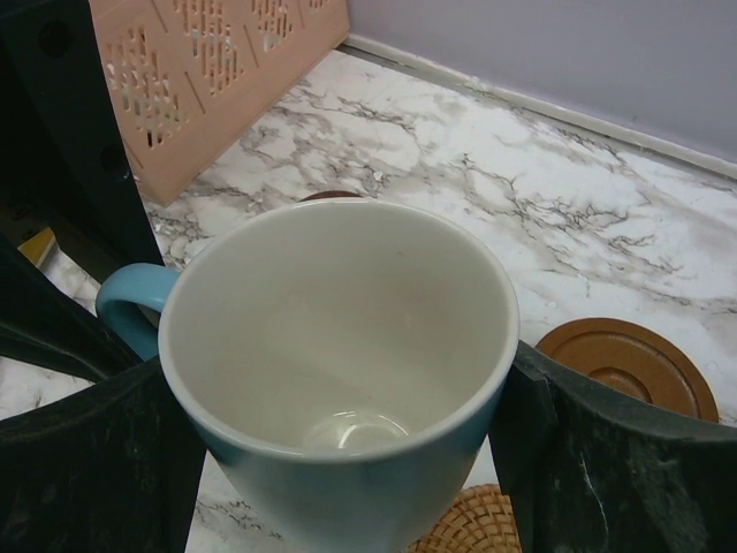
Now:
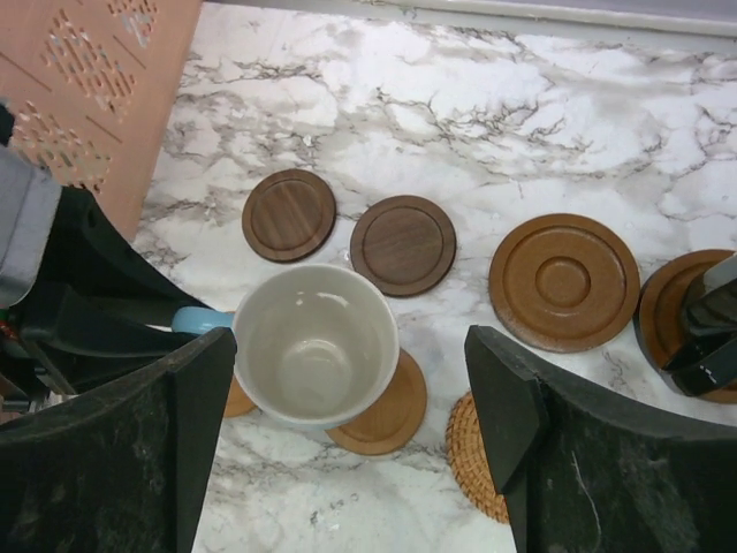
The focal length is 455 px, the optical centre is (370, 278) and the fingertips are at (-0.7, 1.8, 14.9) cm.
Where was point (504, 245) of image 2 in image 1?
[555, 335]
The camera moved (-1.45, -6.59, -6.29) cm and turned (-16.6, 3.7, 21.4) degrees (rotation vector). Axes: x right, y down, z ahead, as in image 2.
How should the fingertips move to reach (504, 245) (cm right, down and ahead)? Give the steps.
Same point in image 1: (555, 335)
Lens distortion: small
Corrected for the turn = (555, 335) rotated by (16.6, -3.7, -21.4) degrees = (510, 139)
Parallax in y = 139 − 245 = -106 px
Pixels from centre = 139 − 278 = -139 px
Depth = (focal length × move down − pixels from centre × move ahead) / parallax = (455 × (-6.59) − (-139) × (-6.29)) / (-106) = (-2998.45 − 874.31) / (-106) = -3872.76 / (-106) = 36.5 cm
Right of the camera = (x − centre x) × depth / focal length = (504 − 370) × 36.5 / 455 = 10.7 cm
Down from the camera = (y − centre y) × depth / focal length = (245 − 278) × 36.5 / 455 = -2.6 cm
Offset = (right, down, depth) − fingertips = (10.7, -2.6, 36.5) − (-0.7, 1.8, 14.9) = (11.4, -4.4, 21.6) cm
Is that point where the fingertips would close? no
